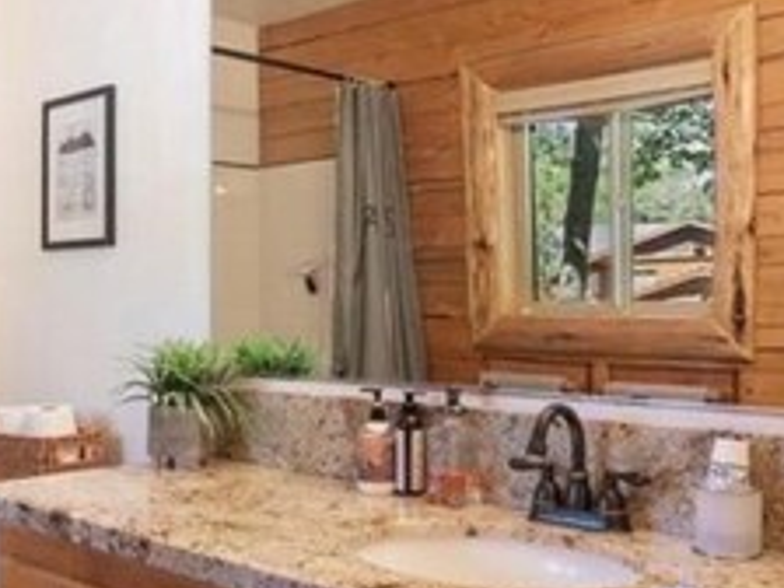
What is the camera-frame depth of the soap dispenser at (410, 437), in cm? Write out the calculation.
Edge pixels: (410, 390), (410, 496)
Real span parallel to the image plane: about 17.9 cm
Apparent span = 496 - 390 = 106 px
Focal length: about 1030 px
Depth = focal length * real span / apparent span = 1030 * 17.9 / 106 = 173.9 cm
